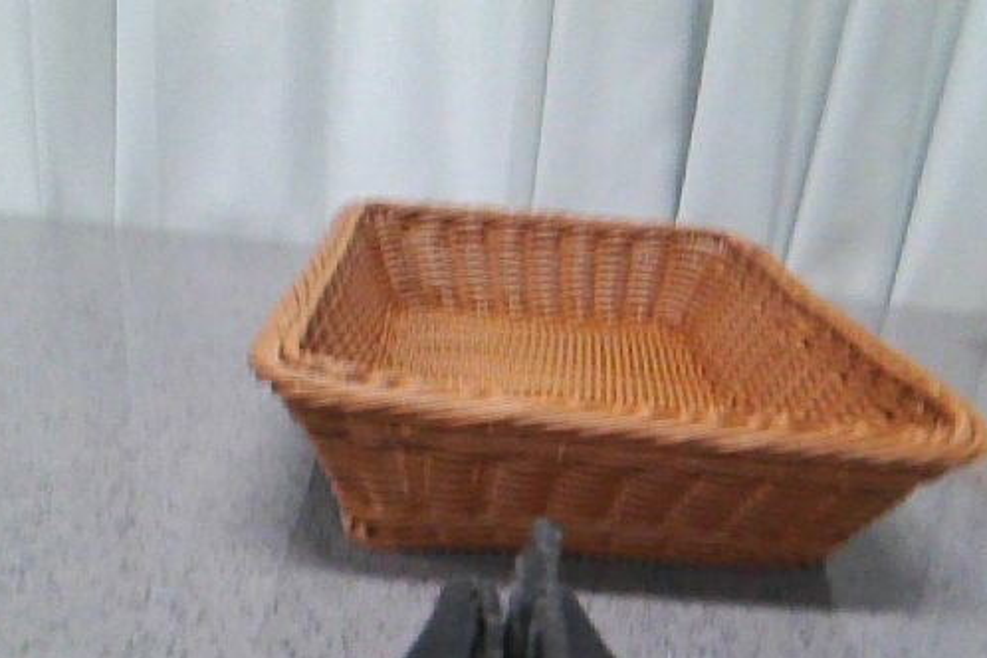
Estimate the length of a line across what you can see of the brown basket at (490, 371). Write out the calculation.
True size ~ 23.6 cm
Edge pixels: (255, 368), (964, 403)
Size in pixels = sqrt((964 - 255)**2 + (403 - 368)**2) = 710 px
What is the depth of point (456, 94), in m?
0.730
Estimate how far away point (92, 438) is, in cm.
38.8
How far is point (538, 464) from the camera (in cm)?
29.8
